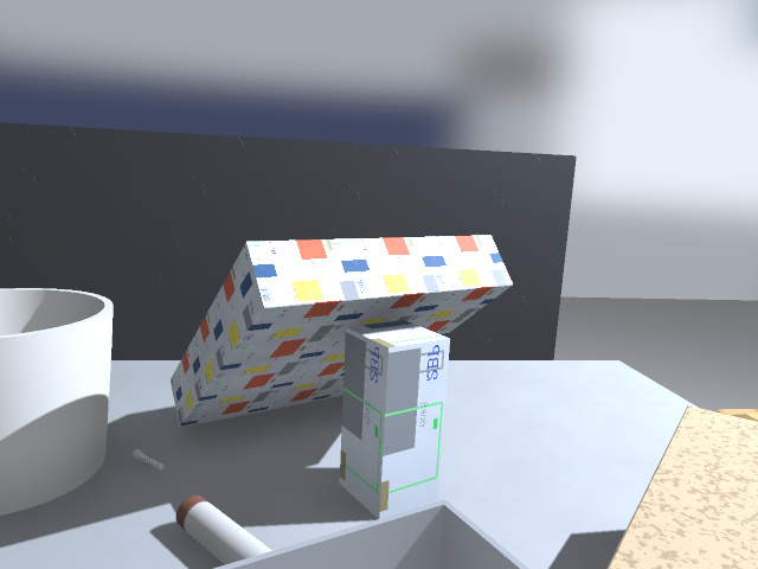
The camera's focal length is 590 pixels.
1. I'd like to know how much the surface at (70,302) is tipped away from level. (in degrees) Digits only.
87
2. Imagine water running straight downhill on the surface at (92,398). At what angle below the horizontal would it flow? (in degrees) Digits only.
85
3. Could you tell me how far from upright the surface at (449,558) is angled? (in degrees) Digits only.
0
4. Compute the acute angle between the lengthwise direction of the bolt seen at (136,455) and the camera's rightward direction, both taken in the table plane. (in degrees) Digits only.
35
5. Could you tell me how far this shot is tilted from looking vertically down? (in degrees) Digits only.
79
